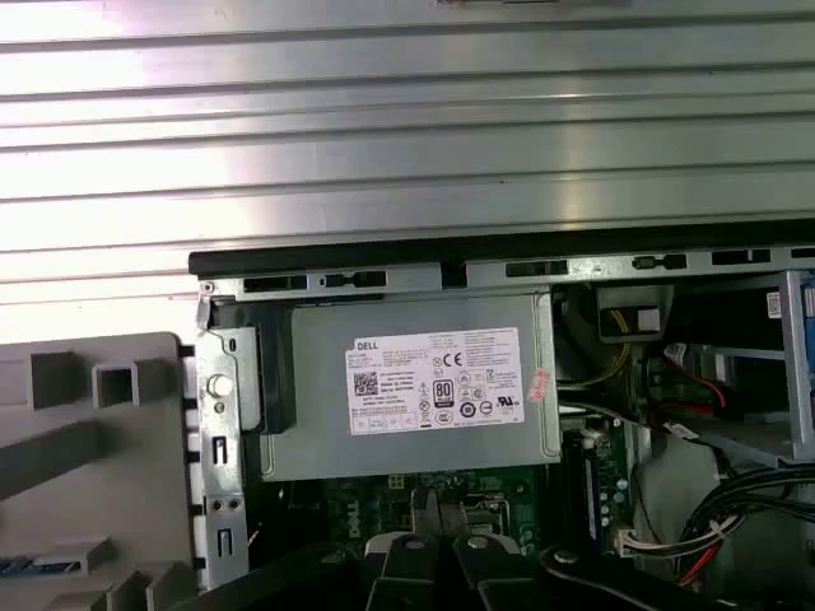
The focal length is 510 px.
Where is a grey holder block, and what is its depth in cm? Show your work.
Location: (136, 382)
Edge pixels: (92, 386), (170, 380)
Apparent size = sqrt((170 - 92)^2 + (386 - 380)^2) = 78 px
Physical size: about 5.1 cm
Depth = focal length * physical size / apparent size = 510 * 5.1 / 78 = 33.3 cm
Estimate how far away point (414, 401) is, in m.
0.224
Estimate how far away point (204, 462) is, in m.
0.208
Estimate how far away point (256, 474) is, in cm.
21.7
